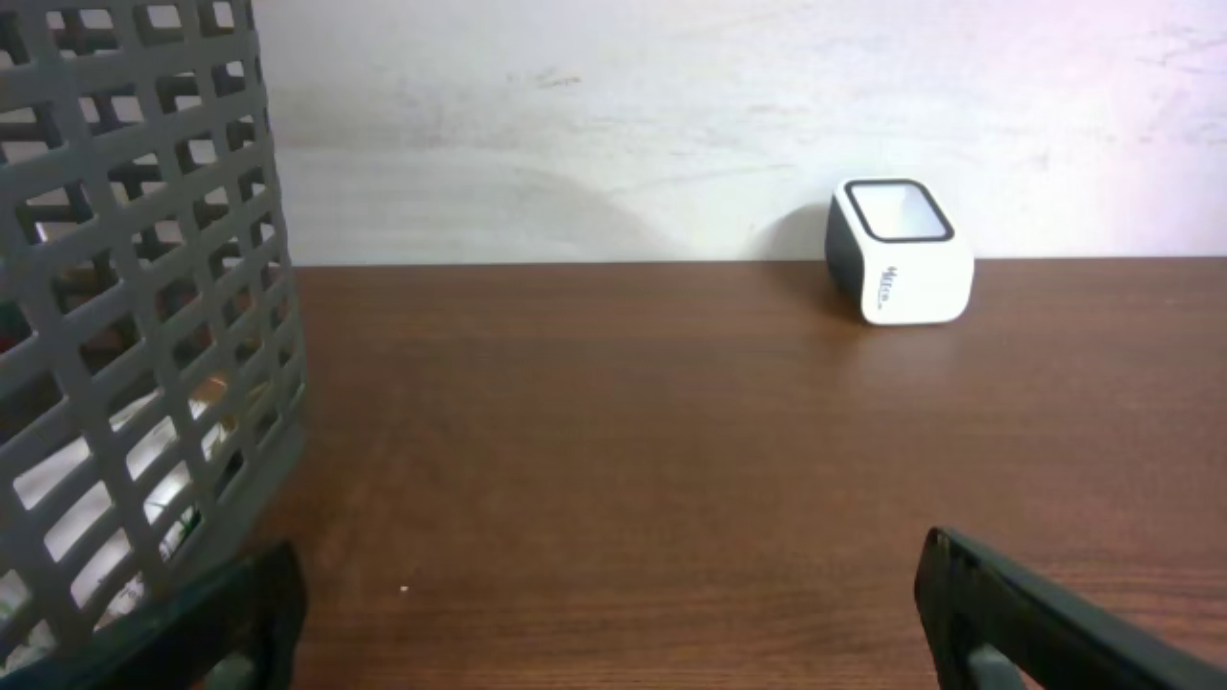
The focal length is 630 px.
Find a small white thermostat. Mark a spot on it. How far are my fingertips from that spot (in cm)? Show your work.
Where the fingertips would meet: pixel (610, 566), depth ≈ 9.5 cm
Small white thermostat: pixel (902, 261), depth ≈ 48.4 cm
Ahead = object depth − fingertip depth = 48.4 − 9.5 = 38.9 cm
Right of the fingertips ≈ 22.3 cm
Down from the fingertips ≈ -10.0 cm
Total distance = √(ahead² + right² + down²) = √(38.9² + 22.3² + (-10.0)²) = 45.9 cm
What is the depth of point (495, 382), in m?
0.441
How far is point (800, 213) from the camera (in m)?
0.609
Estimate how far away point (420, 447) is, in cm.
38.1
